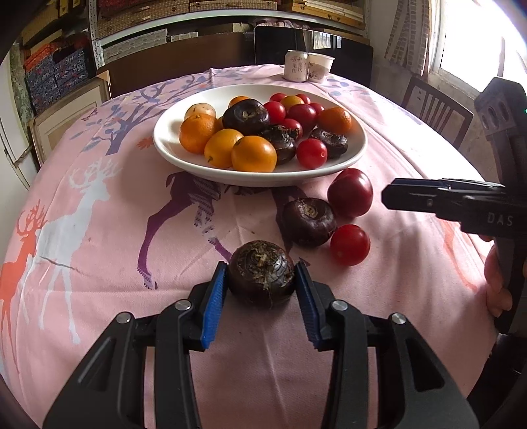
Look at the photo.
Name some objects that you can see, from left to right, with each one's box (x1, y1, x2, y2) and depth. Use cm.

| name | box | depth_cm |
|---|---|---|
| white oval plate | [153, 84, 367, 187] | 20.3 |
| small orange citrus fruit | [179, 114, 220, 154] | 17.8 |
| small orange citrus fruit | [204, 129, 243, 169] | 16.8 |
| small orange citrus fruit | [232, 136, 277, 172] | 14.9 |
| red cherry tomato | [264, 101, 286, 125] | 20.3 |
| red cherry tomato | [280, 118, 303, 140] | 20.3 |
| white can | [284, 50, 308, 82] | 40.8 |
| red cherry tomato | [296, 138, 327, 169] | 17.6 |
| white paper cup | [308, 52, 335, 83] | 41.2 |
| red cherry tomato | [330, 224, 371, 266] | 12.4 |

